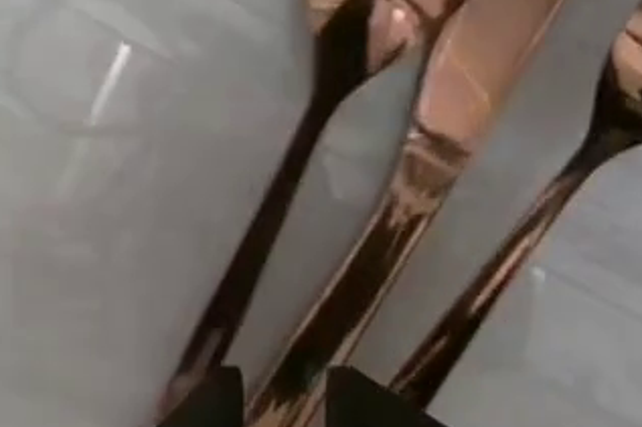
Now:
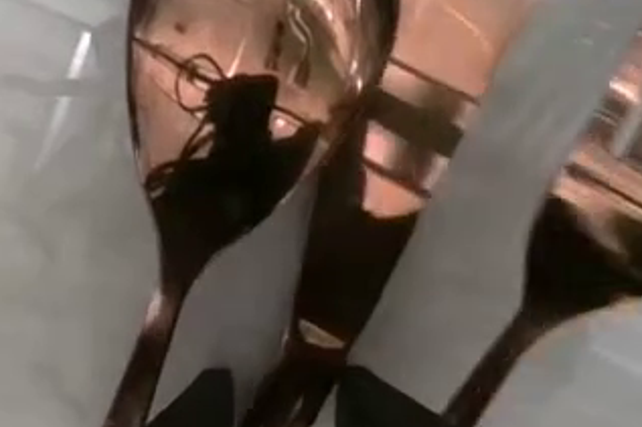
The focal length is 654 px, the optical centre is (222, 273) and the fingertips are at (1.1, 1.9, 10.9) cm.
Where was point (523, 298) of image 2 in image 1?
[591, 126]
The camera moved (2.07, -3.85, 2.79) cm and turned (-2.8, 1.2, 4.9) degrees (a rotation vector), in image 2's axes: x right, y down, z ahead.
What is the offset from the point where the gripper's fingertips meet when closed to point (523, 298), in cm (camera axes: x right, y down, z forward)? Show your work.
In image 1: (591, 126)
Lens distortion: small
With the camera's turn undone = (591, 126) rotated by (2.8, -1.2, -4.9) degrees = (563, 63)
Shift in y = 63 - 298 = -235 px
Pixels from centre = 63 - 273 = -210 px
Depth = (focal length * move down - pixels from centre * move ahead) / shift = (654 * (-3.85) - (-210) * 2.79) / (-235) = (-2517.9 - (-585.9)) / (-235) = -1932 / (-235) = 8.2 cm
Right of the camera = (x - centre x) * depth / focal length = (523 - 222) * 8.2 / 654 = 3.8 cm
Down from the camera = (y - centre y) * depth / focal length = (298 - 273) * 8.2 / 654 = 0.3 cm
Offset = (right, down, depth) - fingertips = (3.8, 0.3, 8.2) - (1.1, 1.9, 10.9) = (2.7, -1.6, -2.7) cm
If I closed now, would that point be between the fingertips? no
